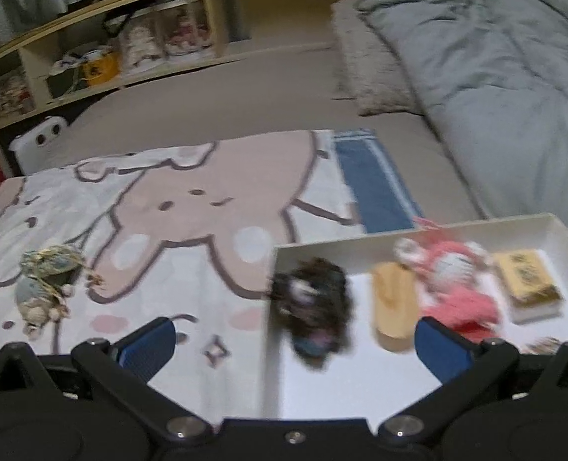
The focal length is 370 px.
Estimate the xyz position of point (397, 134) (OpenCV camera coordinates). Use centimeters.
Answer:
(20.9, -17.9, 65.1)

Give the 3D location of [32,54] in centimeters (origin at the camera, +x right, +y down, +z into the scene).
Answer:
(-91.2, -62.6, 99.5)

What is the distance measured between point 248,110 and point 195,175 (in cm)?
28.3

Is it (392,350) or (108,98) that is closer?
(392,350)

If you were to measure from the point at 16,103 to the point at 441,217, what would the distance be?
1.507m

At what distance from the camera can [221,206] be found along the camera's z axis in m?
0.515

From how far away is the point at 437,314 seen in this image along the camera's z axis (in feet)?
0.959

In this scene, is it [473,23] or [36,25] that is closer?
[473,23]

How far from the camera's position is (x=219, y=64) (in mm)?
1051

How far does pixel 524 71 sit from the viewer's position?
1.571 ft

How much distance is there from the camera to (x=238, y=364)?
0.325 metres

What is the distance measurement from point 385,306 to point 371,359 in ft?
0.161

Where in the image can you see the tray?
(465, 373)

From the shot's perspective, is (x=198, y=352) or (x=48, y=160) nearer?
(x=198, y=352)

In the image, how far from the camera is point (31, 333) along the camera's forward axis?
1.215 feet

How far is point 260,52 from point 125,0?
465mm

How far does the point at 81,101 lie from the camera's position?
1132 millimetres

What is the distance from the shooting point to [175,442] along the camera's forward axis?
52mm
